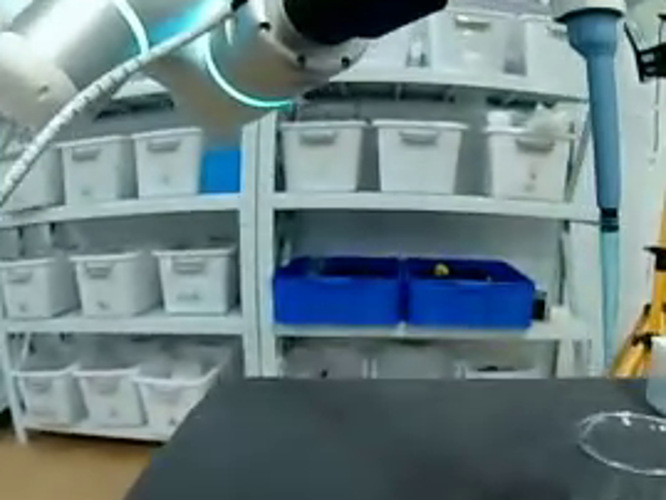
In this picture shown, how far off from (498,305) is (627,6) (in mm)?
1321

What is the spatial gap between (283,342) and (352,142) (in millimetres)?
775

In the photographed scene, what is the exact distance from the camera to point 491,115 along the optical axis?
157.9cm

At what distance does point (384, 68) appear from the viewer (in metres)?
1.620

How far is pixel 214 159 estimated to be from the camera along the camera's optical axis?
176.5cm

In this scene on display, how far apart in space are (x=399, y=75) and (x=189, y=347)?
1304mm

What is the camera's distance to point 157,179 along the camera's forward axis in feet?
5.888

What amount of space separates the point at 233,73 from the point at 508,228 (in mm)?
1949

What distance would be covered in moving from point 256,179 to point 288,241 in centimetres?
50.0

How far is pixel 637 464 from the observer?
0.195 m

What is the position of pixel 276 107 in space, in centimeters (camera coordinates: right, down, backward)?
(-4.7, -11.1, -39.5)

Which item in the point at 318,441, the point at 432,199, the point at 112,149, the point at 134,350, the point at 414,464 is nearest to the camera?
the point at 414,464

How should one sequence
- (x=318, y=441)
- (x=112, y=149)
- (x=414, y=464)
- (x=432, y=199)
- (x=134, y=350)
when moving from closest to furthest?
1. (x=414, y=464)
2. (x=318, y=441)
3. (x=432, y=199)
4. (x=112, y=149)
5. (x=134, y=350)

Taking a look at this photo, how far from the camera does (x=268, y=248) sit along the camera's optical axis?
170.3cm

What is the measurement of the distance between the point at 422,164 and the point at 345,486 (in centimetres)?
141.8

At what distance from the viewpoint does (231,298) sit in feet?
6.071

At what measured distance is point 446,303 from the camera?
62.87 inches

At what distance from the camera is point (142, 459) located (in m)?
1.813

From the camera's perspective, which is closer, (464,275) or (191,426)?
(191,426)

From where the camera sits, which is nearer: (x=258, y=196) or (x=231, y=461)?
(x=231, y=461)

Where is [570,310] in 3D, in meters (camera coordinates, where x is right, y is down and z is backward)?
(0.981, 0.232, -2.002)

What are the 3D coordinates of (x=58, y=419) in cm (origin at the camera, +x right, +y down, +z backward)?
(-116.7, 61.8, -186.9)

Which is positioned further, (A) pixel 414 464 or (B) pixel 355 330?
(B) pixel 355 330
